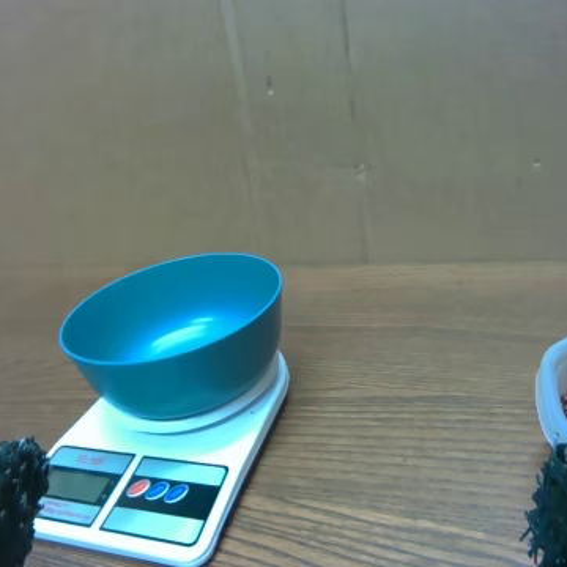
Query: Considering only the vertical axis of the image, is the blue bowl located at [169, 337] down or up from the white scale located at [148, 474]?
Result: up
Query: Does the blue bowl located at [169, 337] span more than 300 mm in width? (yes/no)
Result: no
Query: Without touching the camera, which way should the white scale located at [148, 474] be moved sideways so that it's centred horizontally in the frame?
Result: right
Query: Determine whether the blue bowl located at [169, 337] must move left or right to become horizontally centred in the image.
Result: right
